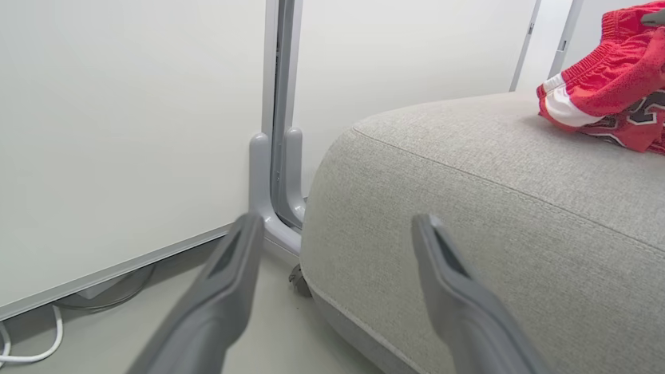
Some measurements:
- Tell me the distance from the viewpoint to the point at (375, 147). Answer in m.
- 0.424 meters
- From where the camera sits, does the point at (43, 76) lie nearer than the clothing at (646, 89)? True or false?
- false
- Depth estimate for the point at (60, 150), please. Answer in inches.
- 18.6 inches
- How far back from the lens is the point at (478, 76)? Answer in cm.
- 117.9 centimeters
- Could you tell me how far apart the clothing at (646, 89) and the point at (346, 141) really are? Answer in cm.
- 29.5 centimeters
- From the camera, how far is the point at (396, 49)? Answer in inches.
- 33.7 inches
